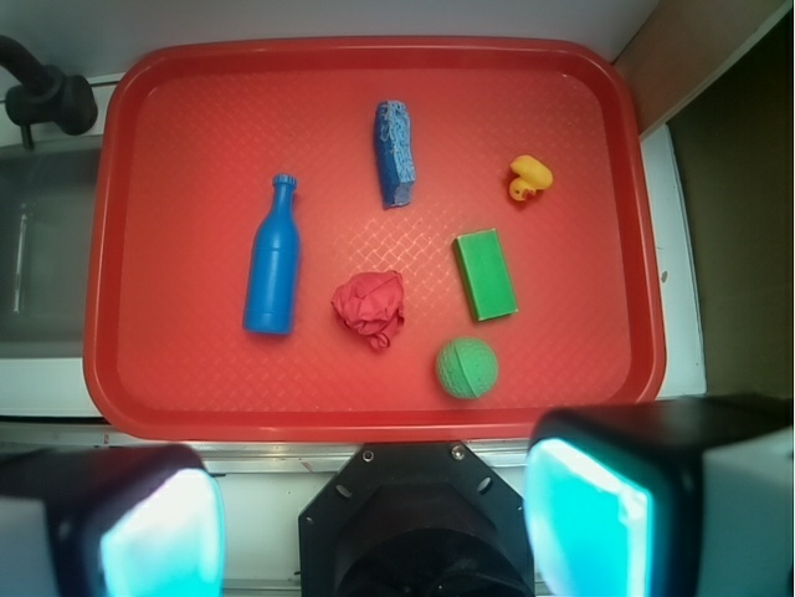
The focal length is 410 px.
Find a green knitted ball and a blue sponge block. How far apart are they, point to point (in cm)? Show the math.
Green knitted ball: pixel (468, 367), depth ≈ 27.1 cm
Blue sponge block: pixel (395, 152), depth ≈ 29.1 cm
Offset across the image ≈ 15.7 cm
Depth offset = 29.1 - 27.1 = 2.0 cm
Straight-line distance = √(offset across the image² + depth offset²) = √(15.7² + 2.0²) = 15.8 cm
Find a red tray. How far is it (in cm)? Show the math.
Pixel: (185, 360)
Opposite edges: (92, 245), (651, 234)
Size in pixels = √((651 - 92)² + (245 - 234)²) = 559 px
Physical size ≈ 41.8 cm
Depth = focal length · physical size / size in pixels = 410 · 41.8 / 559 = 30.7 cm
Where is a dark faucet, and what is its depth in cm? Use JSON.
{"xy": [51, 95], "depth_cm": 29.0}
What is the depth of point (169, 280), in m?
0.305
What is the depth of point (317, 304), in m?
0.305
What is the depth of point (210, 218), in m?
0.310
